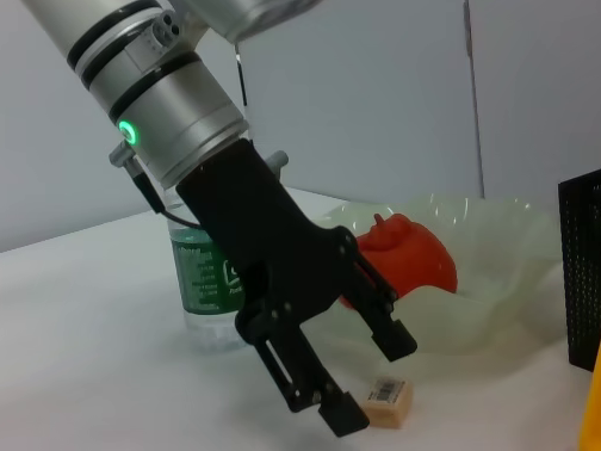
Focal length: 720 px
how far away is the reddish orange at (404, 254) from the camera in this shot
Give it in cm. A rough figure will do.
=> 50cm
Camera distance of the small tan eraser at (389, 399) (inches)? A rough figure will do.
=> 16in
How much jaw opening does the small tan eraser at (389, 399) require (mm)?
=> 26mm
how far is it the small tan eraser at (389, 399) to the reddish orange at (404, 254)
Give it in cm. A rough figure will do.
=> 13cm
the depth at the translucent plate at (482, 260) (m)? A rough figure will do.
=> 0.56m
